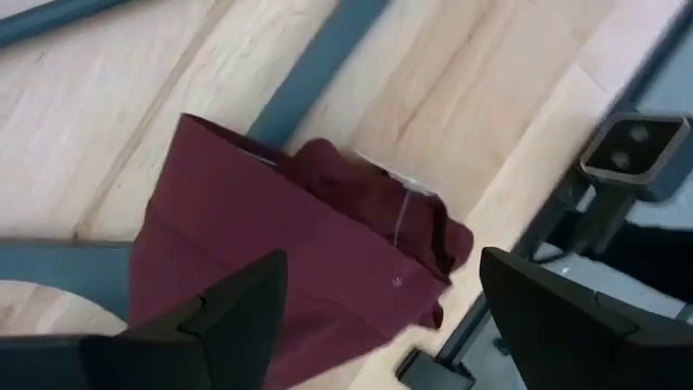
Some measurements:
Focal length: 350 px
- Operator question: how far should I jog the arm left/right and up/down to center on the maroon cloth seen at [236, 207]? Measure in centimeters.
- 5.4 centimeters to the left, 0.5 centimeters up
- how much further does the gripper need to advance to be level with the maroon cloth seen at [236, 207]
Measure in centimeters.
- approximately 3.1 centimeters
